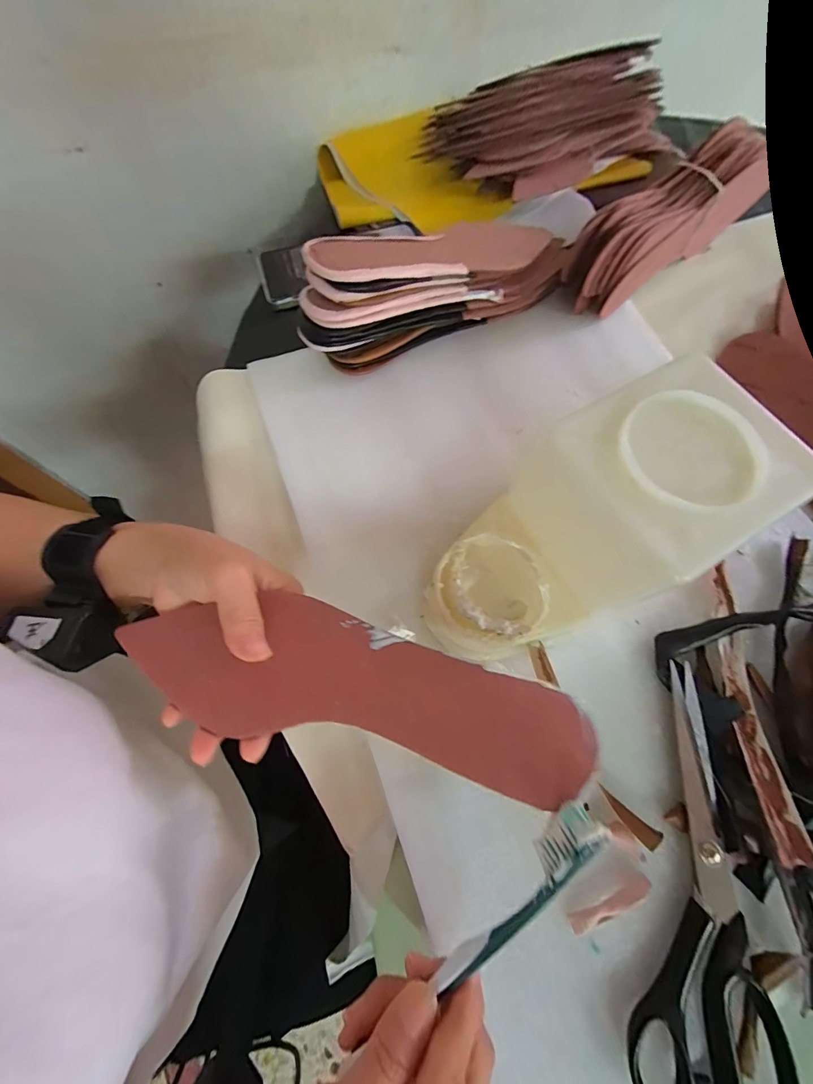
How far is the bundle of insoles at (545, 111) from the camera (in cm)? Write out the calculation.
Edge pixels: (419, 153), (661, 80)
Real size ≈ 27.2 cm
Apparent size = √((661 − 419)² + (153 − 80)²) = 253 px
Focal length ≈ 380 px
Distance from the camera = focal length × real size / apparent size = 380 × 27.2 / 253 = 40.9 cm
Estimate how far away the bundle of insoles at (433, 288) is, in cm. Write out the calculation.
Edge pixels: (299, 301), (561, 276)
Real size ≈ 22.1 cm
Apparent size = √((561 − 299)² + (301 − 276)²) = 263 px
Distance from the camera = focal length × real size / apparent size = 380 × 22.1 / 263 = 31.9 cm
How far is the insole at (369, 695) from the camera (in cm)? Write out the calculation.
Edge pixels: (116, 637), (599, 744)
Real size ≈ 25.8 cm
Apparent size = √((599 − 116)² + (744 − 637)²) = 495 px
Distance from the camera = focal length × real size / apparent size = 380 × 25.8 / 495 = 19.8 cm
